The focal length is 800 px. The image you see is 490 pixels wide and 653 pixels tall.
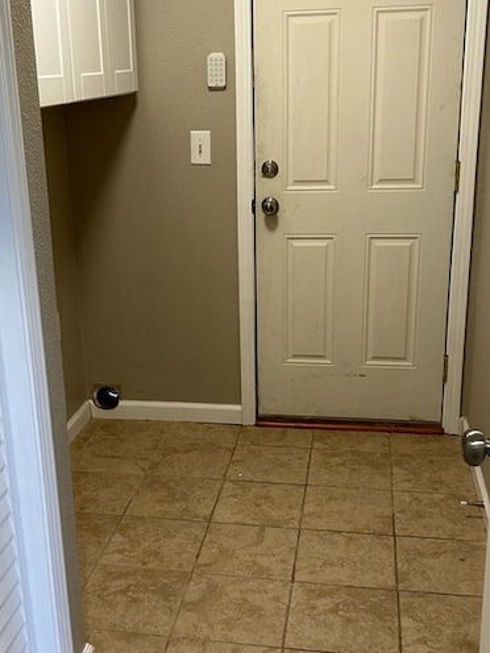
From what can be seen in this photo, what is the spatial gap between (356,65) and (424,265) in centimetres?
81

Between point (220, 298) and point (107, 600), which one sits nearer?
point (107, 600)

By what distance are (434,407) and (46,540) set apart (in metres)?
2.07

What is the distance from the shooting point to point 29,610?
1737 millimetres

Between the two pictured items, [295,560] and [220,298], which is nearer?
[295,560]

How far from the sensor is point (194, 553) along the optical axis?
8.35ft

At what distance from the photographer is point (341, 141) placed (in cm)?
310

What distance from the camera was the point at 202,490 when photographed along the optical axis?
2942mm

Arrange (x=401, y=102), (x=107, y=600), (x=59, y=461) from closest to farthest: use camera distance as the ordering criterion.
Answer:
(x=59, y=461), (x=107, y=600), (x=401, y=102)

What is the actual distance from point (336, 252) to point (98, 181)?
1.02 metres

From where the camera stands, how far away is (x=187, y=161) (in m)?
3.20

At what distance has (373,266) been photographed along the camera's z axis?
3.23 meters

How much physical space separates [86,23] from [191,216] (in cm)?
95

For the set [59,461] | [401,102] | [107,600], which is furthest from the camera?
[401,102]

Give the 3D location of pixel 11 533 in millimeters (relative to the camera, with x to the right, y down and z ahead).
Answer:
(-491, 436, 1649)

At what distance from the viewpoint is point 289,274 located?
328 cm

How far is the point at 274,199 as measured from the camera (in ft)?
10.5

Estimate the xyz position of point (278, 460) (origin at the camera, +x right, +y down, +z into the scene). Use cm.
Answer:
(13, 53, 317)

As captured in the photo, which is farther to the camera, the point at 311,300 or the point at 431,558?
the point at 311,300

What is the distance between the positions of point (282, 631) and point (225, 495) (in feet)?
2.53

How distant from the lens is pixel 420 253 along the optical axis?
3.19 meters

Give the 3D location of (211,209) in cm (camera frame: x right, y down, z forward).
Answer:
(-14, -47, 325)

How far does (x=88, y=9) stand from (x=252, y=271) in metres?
1.20
